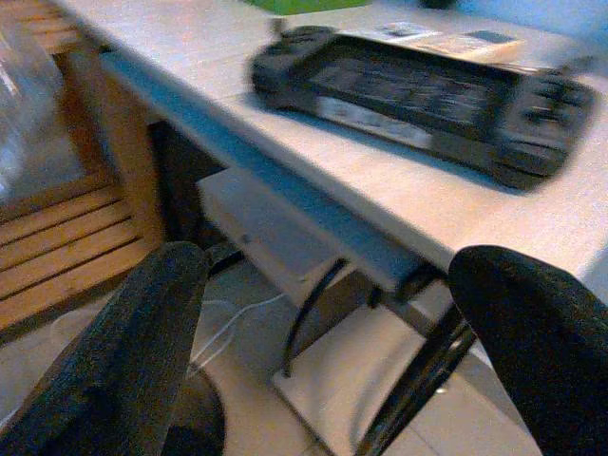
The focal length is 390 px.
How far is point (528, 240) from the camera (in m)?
0.201
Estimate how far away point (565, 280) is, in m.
0.072
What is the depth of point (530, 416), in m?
0.073
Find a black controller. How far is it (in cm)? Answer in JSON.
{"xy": [509, 123], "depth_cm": 22.0}
